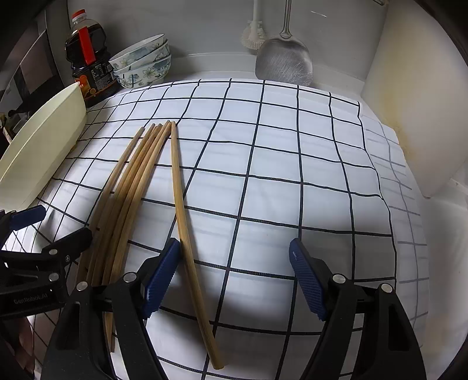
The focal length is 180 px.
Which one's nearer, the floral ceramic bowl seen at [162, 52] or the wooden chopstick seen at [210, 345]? the wooden chopstick
